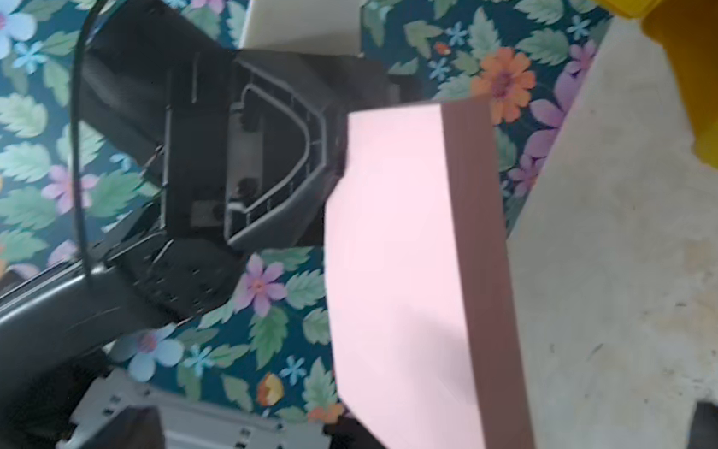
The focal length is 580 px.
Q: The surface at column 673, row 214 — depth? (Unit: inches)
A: ~17.2 inches.
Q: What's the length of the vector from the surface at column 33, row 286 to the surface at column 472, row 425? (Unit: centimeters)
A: ~37.3 centimeters.
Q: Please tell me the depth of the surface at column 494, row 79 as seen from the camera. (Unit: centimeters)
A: ~77.0 centimeters.
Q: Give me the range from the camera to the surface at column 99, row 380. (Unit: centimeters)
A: ~48.4 centimeters.
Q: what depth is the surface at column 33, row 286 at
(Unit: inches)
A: ~15.8 inches.
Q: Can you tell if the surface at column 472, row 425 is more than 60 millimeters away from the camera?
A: Yes.
